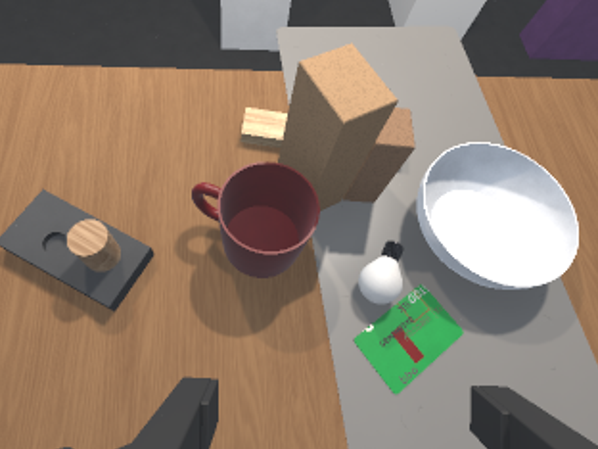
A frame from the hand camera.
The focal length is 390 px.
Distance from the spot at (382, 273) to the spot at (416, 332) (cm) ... 6.7 cm
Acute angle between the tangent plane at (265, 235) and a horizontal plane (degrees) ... 0°
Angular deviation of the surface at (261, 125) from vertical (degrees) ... 89°
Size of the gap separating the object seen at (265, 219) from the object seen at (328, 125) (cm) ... 0.7 cm
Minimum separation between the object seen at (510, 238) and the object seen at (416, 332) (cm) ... 2.7 cm
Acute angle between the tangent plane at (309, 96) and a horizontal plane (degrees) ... 89°
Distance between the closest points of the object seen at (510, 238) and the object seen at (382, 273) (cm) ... 2.1 cm
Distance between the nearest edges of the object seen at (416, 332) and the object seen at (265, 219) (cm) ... 8.2 cm
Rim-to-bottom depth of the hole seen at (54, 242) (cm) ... 0.7 cm
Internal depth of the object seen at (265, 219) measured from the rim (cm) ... 6.9 cm
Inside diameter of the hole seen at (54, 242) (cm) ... 1.9 cm
